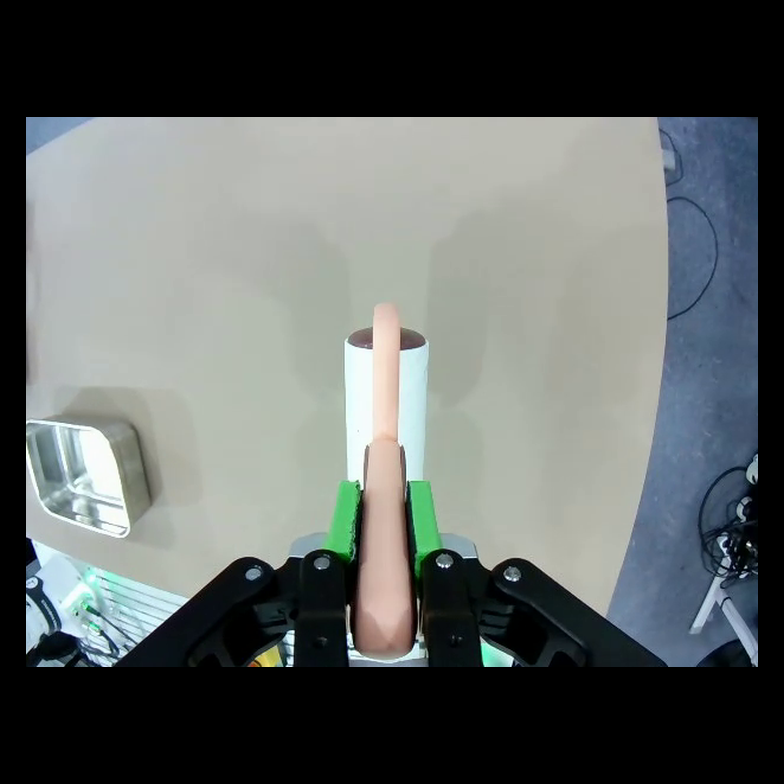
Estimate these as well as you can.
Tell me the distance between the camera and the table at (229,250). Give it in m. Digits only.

0.35

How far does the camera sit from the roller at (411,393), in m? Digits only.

0.20

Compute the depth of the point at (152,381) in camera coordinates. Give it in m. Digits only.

0.40

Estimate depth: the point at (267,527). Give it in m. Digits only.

0.41

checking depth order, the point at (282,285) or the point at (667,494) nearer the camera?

point at (282,285)

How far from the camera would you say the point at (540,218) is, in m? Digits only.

0.31

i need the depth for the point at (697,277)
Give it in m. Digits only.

1.04

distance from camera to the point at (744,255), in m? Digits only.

0.99

